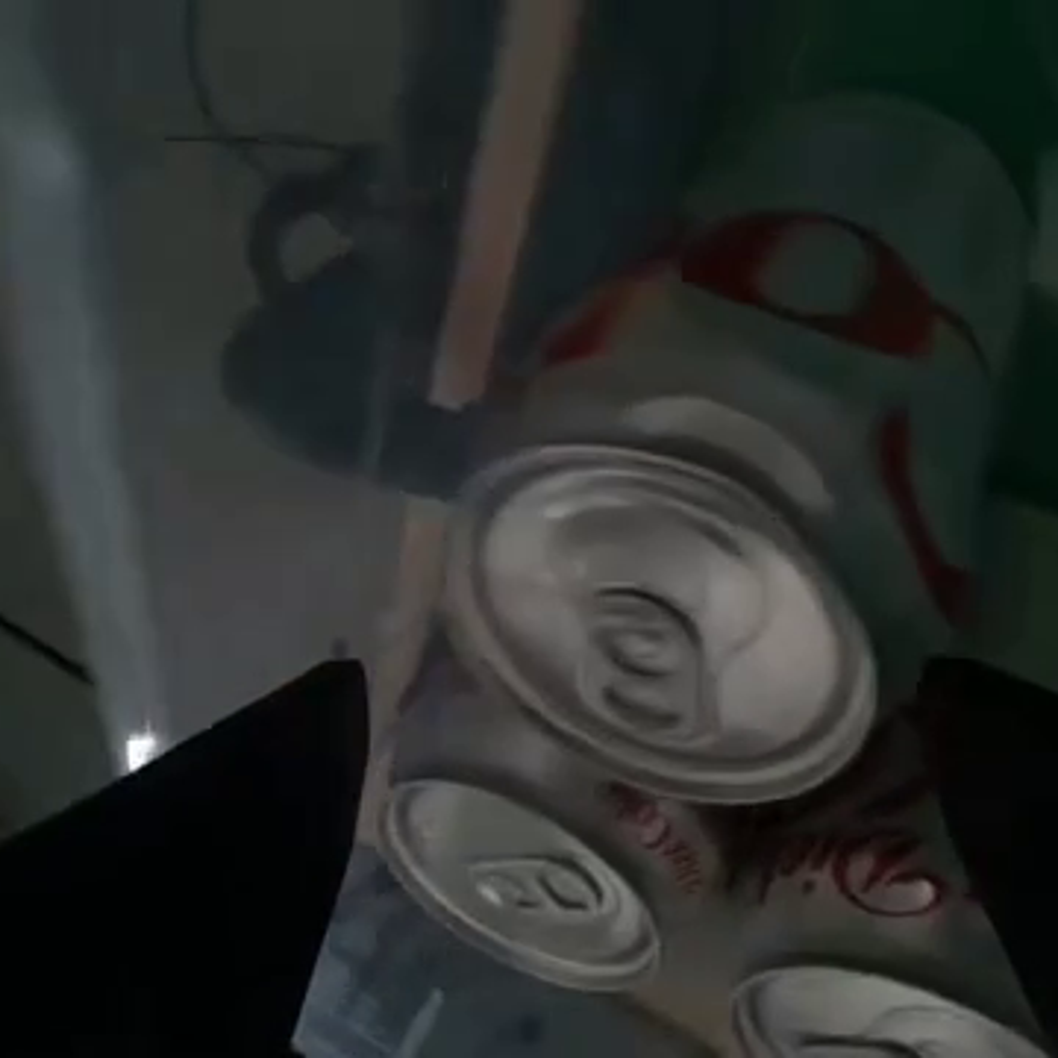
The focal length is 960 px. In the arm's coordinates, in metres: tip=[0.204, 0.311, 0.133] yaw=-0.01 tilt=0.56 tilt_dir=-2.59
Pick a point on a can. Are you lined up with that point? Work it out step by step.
Can: at (665, 624)
Spot straight below the gripper: (671, 647)
Gap right in the image ~ -0.001 m
Gap up in the image ~ 0.003 m
Image right, in the arm's axes = (cos(yaw), sin(yaw)) = (cos(-0.01), sin(-0.01)) = (1.000, -0.010)
Image up, in the arm's axes = (-sin(yaw), cos(yaw)) = (0.010, 1.000)
Move = gap right * image right + gap up * image up = -0.001 * (1.000, -0.010) + 0.003 * (0.010, 1.000) = (-0.001, 0.003) m
Target = tip + move = (0.204, 0.311) + (-0.001, 0.003) = (0.203, 0.314) m
Distance to move = sqrt((-0.001)**2 + 0.003**2) = 0.003 m
Lined up (within 0.02 m)? 0.003 < 0.02, so yes
